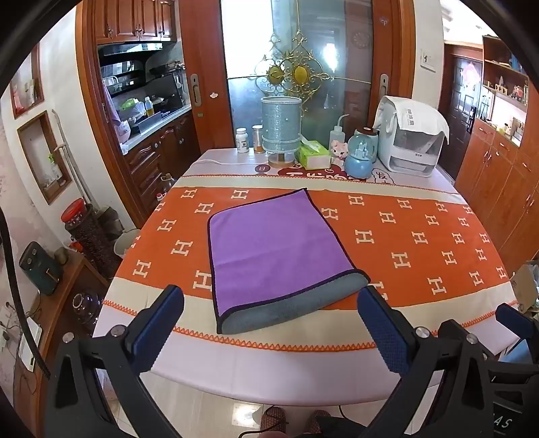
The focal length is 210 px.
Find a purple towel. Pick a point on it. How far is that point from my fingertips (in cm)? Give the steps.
Where the fingertips would meet: at (268, 282), depth ≈ 13.1 cm
Purple towel: at (279, 263), depth ≈ 42.7 cm
Forward = object depth - fingertip depth = 42.7 - 13.1 = 29.6 cm
Right of the fingertips ≈ 2.4 cm
Down from the fingertips ≈ 3.9 cm
Distance = √(forward² + right² + down²) = √(29.6² + 2.4² + 3.9²) = 30.0 cm
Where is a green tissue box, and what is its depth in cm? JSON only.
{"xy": [311, 155], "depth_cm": 67.6}
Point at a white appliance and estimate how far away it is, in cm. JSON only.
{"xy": [412, 129], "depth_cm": 53.5}
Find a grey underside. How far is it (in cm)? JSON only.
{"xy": [259, 317], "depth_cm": 33.3}
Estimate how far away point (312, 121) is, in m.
0.806
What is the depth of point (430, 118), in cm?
50.8
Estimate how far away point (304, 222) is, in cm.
51.2
